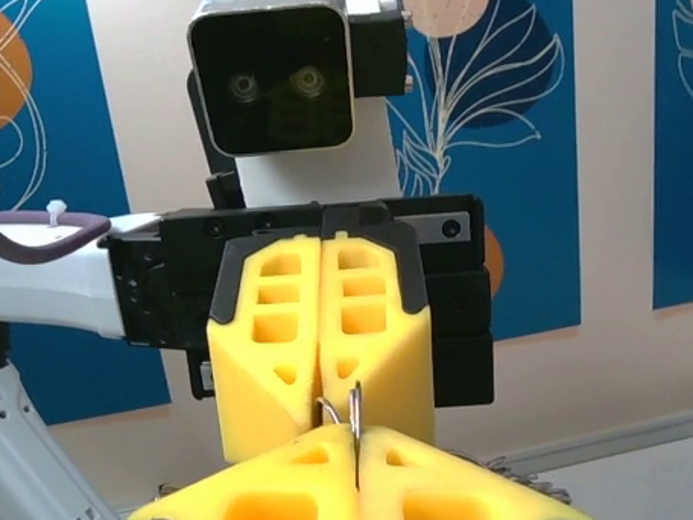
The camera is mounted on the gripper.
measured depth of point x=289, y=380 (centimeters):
12.2
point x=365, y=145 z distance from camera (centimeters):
19.0
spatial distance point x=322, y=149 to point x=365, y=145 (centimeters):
2.1
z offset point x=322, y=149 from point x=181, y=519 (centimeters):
10.8
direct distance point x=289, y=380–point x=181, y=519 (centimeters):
5.7
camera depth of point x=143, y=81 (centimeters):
62.9
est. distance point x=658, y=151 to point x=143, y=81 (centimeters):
62.8
